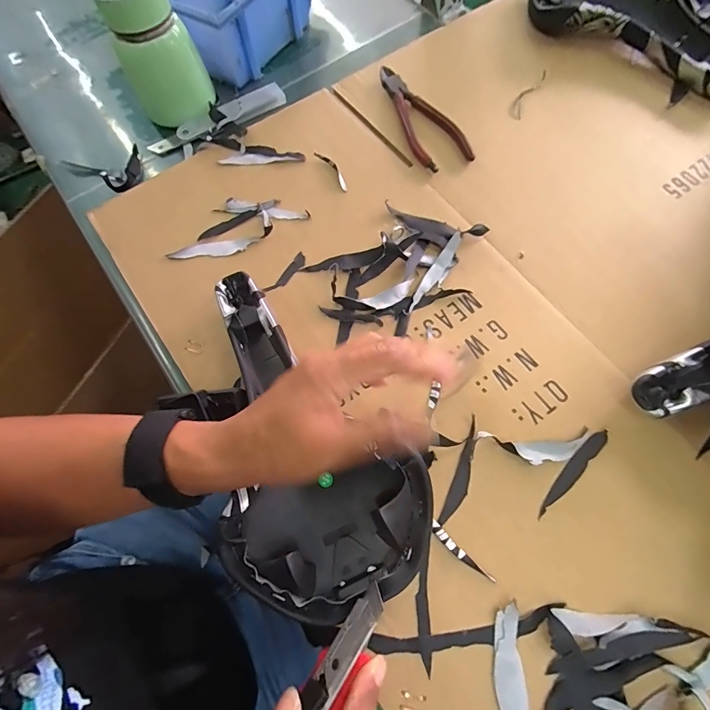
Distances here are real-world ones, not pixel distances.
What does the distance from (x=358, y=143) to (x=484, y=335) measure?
0.243 metres

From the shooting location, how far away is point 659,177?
38.4cm

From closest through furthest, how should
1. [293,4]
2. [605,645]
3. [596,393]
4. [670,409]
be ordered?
[605,645]
[670,409]
[596,393]
[293,4]

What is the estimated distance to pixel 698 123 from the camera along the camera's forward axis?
0.412 metres

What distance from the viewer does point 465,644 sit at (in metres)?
0.253

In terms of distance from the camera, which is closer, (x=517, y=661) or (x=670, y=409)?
(x=517, y=661)

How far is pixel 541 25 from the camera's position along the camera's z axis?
459 millimetres

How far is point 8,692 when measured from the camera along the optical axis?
0.157m

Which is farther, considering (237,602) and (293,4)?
(293,4)

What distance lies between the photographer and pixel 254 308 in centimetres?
31.8

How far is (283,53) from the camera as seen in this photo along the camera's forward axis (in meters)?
0.494

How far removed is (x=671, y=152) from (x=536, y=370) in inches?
11.44

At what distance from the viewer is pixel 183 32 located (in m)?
0.406

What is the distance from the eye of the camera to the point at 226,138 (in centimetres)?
42.7

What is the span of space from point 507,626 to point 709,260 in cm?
35.5

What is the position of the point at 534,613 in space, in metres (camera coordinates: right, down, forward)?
(0.120, 0.172, 0.256)

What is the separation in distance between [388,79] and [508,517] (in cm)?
45.9

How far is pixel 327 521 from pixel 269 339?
14.5 cm

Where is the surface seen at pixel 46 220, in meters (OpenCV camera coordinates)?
(-0.563, -0.246, 0.720)

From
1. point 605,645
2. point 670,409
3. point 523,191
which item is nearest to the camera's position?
point 605,645

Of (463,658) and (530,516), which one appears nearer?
(463,658)

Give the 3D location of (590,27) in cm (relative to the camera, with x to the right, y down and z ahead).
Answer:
(26.3, -36.6, 43.8)

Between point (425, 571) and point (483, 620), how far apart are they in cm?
4.7
